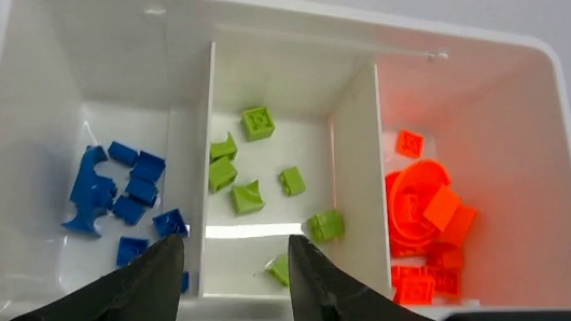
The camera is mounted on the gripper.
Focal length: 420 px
How big is the orange brick @ (x=443, y=205) along its longest side? -> roughly 0.022m
Compare the tiny orange-red square plastic brick @ (x=409, y=142) with the orange brick @ (x=443, y=205): which one is closer to the camera? -> the orange brick
check: width of the orange brick @ (x=443, y=205) < 0.03m? -> yep
What's the range from the camera to the stray green brick @ (x=256, y=119)? -> roughly 0.264m
So how far is the stray green brick @ (x=256, y=119) from the tiny orange-red square plastic brick @ (x=409, y=142)? -> roughly 0.109m
